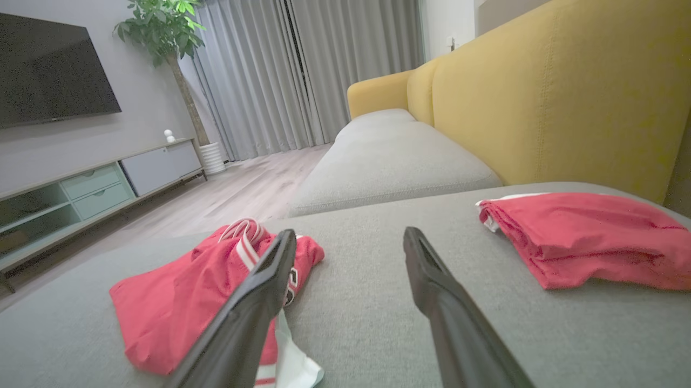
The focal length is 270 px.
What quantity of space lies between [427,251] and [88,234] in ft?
9.47

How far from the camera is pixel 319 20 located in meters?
3.25

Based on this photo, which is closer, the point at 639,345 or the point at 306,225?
the point at 639,345

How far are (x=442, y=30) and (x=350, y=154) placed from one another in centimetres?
201.0

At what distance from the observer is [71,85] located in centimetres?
196.3

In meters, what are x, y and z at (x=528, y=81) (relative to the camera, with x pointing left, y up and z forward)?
(-0.373, 0.273, 0.529)

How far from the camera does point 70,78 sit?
195.6 centimetres

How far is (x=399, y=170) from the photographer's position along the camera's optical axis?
2.305 feet

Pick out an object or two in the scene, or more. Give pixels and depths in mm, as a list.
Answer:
- TV cabinet (86, 189): 1806 mm
- garment (200, 291): 228 mm

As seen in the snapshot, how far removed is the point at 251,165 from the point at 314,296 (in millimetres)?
3459

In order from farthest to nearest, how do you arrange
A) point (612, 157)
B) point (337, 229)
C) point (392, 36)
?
point (392, 36)
point (612, 157)
point (337, 229)

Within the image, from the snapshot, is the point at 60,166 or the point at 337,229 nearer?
the point at 337,229

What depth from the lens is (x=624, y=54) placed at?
0.44m

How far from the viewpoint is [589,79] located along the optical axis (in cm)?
46.5

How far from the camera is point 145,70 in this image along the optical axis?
280.2 centimetres

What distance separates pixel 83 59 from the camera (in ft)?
6.82

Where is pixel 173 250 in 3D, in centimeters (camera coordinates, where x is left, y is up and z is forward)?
(31.1, -6.4, 47.5)

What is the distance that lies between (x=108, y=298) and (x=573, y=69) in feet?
2.79
